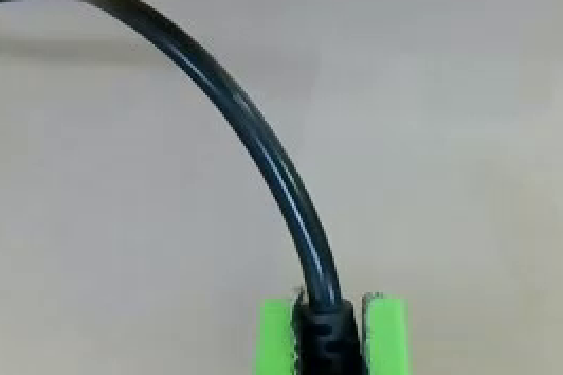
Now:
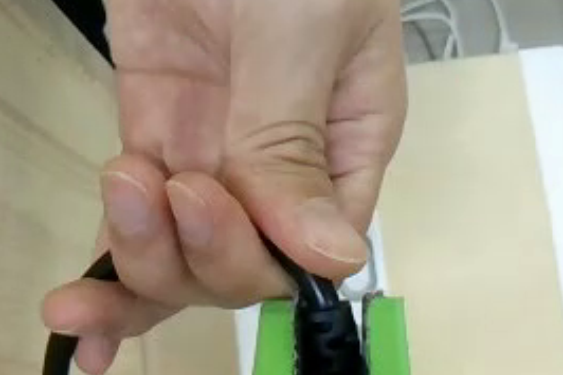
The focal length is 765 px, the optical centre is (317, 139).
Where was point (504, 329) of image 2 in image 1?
out of view
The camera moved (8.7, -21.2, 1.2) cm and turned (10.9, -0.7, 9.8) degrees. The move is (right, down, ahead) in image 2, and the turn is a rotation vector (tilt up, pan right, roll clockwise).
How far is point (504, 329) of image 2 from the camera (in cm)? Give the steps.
In image 1: out of view, so can't triangulate
Depth ≈ 35.7 cm
